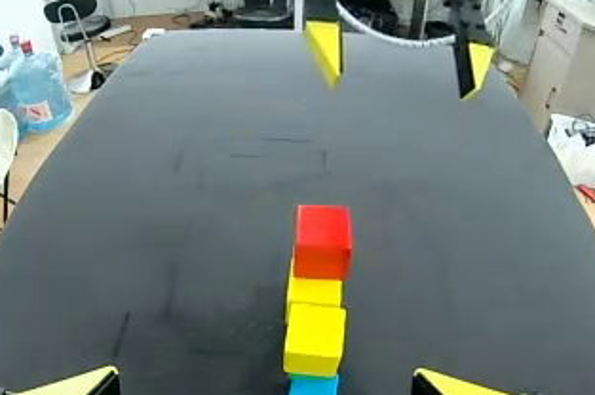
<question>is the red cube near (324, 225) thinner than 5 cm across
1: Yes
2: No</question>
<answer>1</answer>
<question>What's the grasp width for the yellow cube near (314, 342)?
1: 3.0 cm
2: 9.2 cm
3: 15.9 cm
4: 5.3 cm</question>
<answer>1</answer>
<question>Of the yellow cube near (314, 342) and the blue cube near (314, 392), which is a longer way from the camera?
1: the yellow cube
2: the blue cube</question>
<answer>2</answer>
